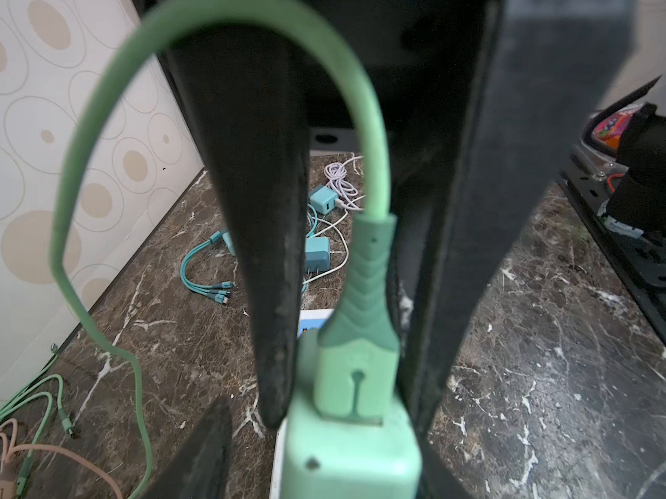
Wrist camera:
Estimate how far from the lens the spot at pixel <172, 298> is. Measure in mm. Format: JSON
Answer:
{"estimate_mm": 414}
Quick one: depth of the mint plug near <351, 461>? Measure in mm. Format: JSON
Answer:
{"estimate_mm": 55}
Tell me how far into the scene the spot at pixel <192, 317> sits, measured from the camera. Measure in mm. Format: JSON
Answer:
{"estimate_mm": 387}
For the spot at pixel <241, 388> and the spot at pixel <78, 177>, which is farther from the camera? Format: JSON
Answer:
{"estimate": "spot at pixel <241, 388>"}
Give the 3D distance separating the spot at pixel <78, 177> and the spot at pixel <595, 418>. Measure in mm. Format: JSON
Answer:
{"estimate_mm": 380}
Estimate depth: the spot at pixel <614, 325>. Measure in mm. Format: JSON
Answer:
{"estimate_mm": 318}
